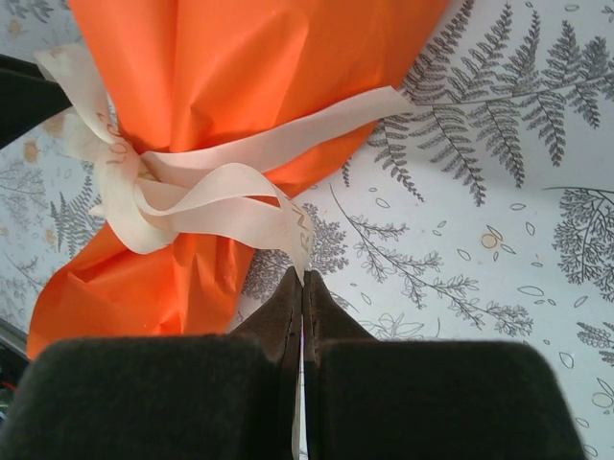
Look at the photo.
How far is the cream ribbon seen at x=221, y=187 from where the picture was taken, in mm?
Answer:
177 mm.
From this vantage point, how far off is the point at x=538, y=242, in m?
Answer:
0.184 m.
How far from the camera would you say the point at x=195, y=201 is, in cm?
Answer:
17.6 cm.
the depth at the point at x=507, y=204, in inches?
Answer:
7.3 in.
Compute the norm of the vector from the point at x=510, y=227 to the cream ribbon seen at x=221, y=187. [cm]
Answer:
14.4 cm.
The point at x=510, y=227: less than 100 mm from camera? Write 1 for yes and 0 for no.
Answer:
0
